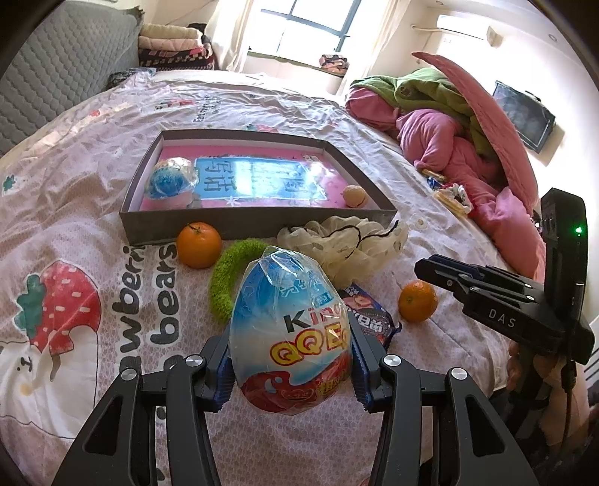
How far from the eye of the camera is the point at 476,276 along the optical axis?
0.163 meters

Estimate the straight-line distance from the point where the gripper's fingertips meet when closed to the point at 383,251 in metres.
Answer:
0.081

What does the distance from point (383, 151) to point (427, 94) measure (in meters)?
0.472

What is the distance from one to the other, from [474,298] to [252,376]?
13.8cm

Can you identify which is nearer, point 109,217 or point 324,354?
point 324,354

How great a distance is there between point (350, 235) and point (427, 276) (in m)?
0.081

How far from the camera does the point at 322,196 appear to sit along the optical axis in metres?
0.299

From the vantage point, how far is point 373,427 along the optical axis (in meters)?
0.122

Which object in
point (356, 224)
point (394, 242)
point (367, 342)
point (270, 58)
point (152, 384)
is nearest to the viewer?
point (152, 384)

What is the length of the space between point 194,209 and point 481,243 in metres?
0.553

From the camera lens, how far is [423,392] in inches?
2.40

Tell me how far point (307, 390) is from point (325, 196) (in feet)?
0.864

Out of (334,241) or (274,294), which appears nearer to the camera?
(274,294)

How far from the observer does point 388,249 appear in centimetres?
16.2

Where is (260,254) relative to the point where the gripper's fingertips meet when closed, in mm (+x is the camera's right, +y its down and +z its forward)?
(-27, -37, 48)

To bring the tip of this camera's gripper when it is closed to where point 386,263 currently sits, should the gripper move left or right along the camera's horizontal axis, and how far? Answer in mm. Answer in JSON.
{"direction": "right", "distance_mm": 69}

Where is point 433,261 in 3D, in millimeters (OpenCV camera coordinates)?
(120, 5, 177)

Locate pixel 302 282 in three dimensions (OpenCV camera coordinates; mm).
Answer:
(2, 10, 83)

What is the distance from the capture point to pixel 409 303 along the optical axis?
198 mm

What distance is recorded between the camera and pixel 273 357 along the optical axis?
0.071m

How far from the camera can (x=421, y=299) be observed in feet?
0.631

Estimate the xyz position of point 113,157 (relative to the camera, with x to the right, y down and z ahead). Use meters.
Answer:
(-0.264, -0.144, 0.234)

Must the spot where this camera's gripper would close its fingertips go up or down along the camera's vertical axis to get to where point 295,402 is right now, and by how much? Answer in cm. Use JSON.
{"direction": "down", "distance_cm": 1.9}

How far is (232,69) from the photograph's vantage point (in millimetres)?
1794

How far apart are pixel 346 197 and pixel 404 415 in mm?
265

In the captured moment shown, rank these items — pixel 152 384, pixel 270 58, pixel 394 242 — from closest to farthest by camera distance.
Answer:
1. pixel 152 384
2. pixel 394 242
3. pixel 270 58

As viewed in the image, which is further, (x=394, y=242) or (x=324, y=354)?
(x=394, y=242)
